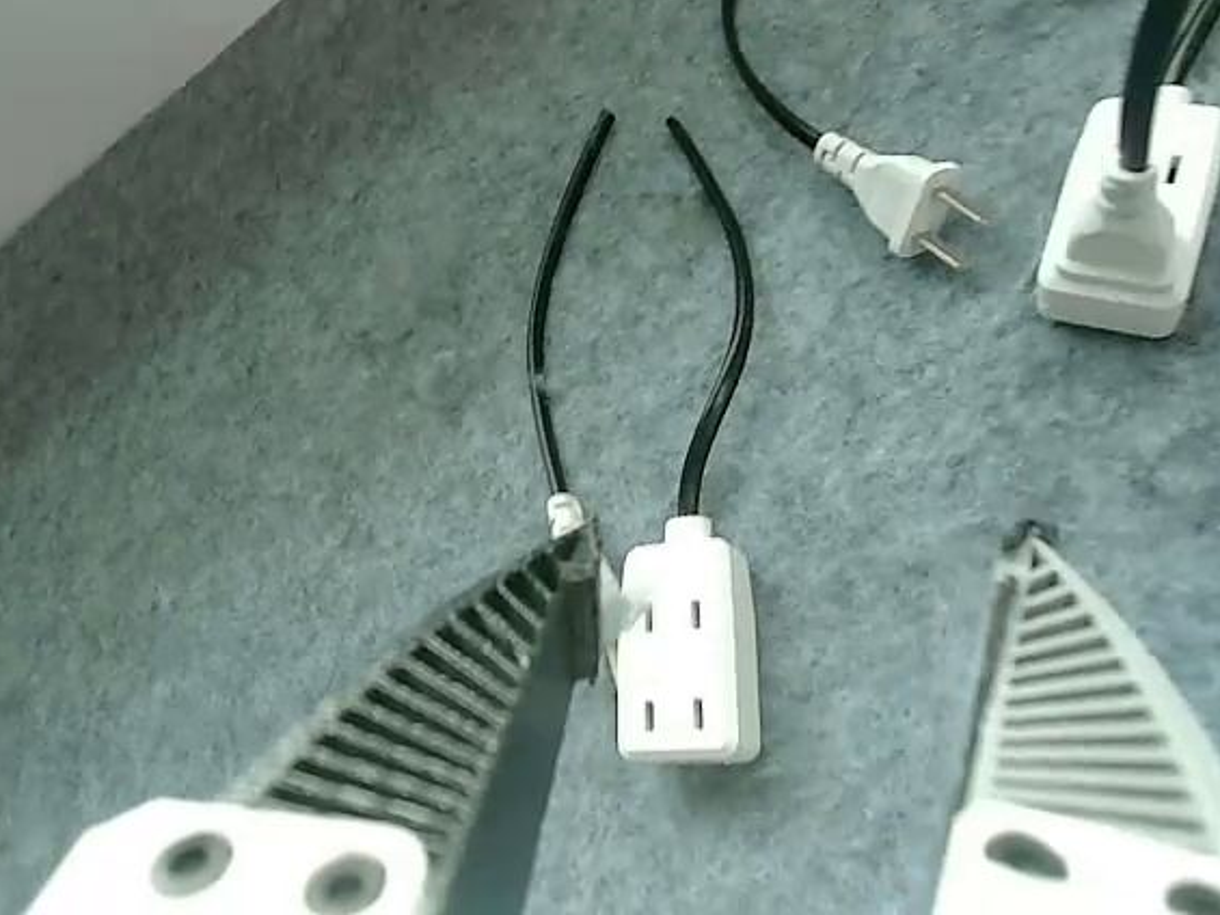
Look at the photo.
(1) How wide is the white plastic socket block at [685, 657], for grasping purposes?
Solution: 32mm
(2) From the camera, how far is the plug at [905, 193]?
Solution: 235mm
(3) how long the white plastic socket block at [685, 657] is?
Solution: 57mm
